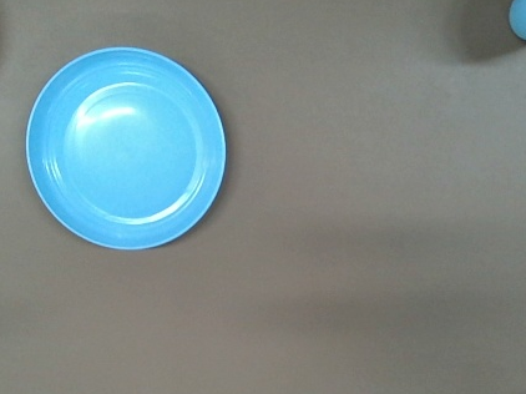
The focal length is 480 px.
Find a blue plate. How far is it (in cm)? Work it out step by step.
Pixel: (126, 146)
Opposite edges: (25, 148), (226, 148)
Span in pixels = 226 - 25 = 201 px
Physical span ≈ 20.3 cm
Depth = focal length · physical span / span in pixels = 480 · 20.3 / 201 = 48.5 cm
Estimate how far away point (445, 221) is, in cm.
52.9
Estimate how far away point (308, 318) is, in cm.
55.2
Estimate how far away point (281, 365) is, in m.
0.56
